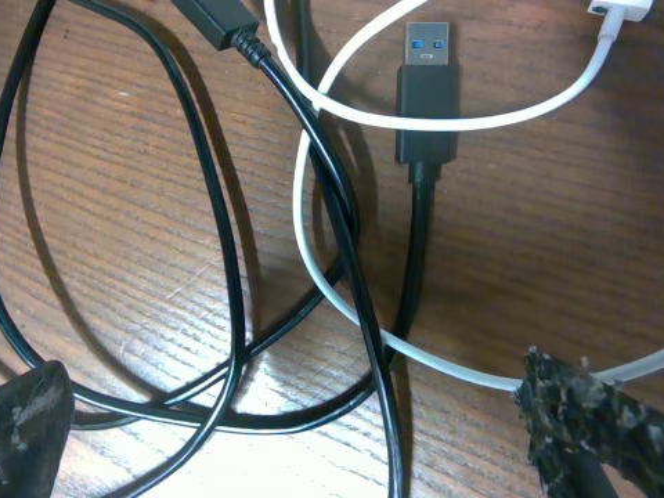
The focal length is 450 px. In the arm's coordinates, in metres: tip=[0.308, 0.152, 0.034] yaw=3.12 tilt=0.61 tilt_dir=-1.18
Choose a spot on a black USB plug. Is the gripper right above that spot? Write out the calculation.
Black USB plug: pixel (425, 75)
Going straight down, the gripper lands at: (326, 379)
Gap right in the image ≈ 0.031 m
Gap up in the image ≈ 0.088 m
Image right, in the arm's axes = (cos(yaw), sin(yaw)) = (cos(3.12), sin(3.12)) = (-1.000, 0.022)
Image up, in the arm's axes = (-sin(yaw), cos(yaw)) = (-0.022, -1.000)
Move = gap right * image right + gap up * image up = 0.031 * (-1.000, 0.022) + 0.088 * (-0.022, -1.000) = (-0.033, -0.087) m
New position = tip + move = (0.308, 0.152) + (-0.033, -0.087) = (0.275, 0.065) m
Length of the move = sqrt((-0.033)^2 + (-0.087)^2) = 0.093 m
Lined up (within 0.02 m)? 0.093 >= 0.02, so no
